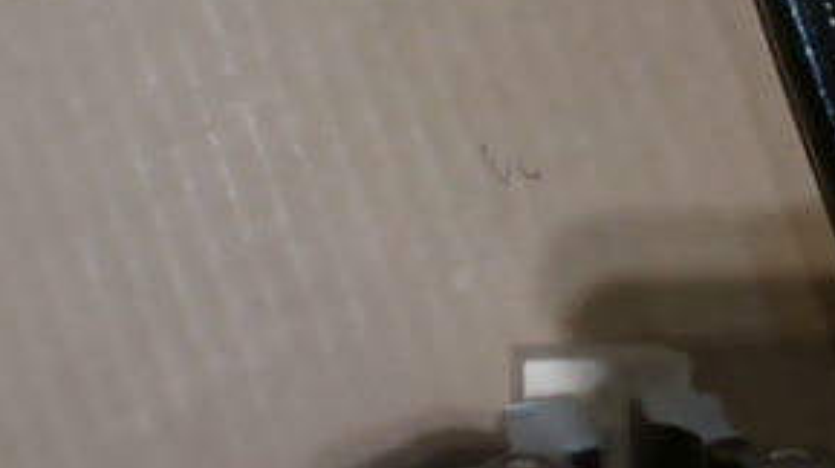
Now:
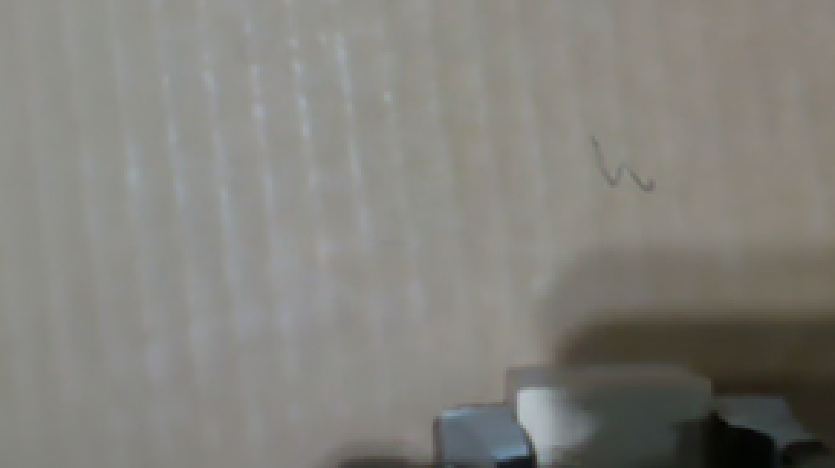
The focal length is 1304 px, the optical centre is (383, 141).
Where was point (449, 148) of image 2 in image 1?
[359, 180]
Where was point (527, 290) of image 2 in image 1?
[451, 287]
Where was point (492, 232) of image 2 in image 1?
[411, 244]
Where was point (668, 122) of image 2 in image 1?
[541, 118]
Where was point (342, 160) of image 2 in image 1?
[269, 210]
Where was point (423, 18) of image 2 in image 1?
[313, 73]
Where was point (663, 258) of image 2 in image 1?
[560, 235]
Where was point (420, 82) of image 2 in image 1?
[322, 128]
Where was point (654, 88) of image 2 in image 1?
[522, 91]
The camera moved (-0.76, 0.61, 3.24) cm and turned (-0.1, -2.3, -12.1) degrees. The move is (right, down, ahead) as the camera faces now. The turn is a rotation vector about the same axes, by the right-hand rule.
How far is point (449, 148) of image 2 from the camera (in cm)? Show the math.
Same point in image 1: (359, 180)
Lens distortion: small
With the camera's turn undone = (359, 180) rotated by (0.1, 2.3, 12.1) degrees = (404, 177)
Disparity in x = 404 − 449 = -45 px
Pixels from centre = 404 − 383 = 21 px
Depth = (focal length × move right − pixels from centre × move ahead) ÷ disparity = (1304 × (-0.76) − 21 × 3.24) ÷ (-45) = (-991.04 − 68.04) ÷ (-45) = -1059.08 ÷ (-45) = 23.5 cm
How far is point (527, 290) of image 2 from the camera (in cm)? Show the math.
Same point in image 1: (451, 287)
Lens distortion: small
With the camera's turn undone = (451, 287) rotated by (0.1, 2.3, 12.1) degrees = (471, 302)
Disparity in x = 471 − 527 = -56 px
Pixels from centre = 471 − 383 = 88 px
Depth = (focal length × move right − pixels from centre × move ahead) ÷ disparity = (1304 × (-0.76) − 88 × 3.24) ÷ (-56) = (-991.04 − 285.12) ÷ (-56) = -1276.16 ÷ (-56) = 22.8 cm
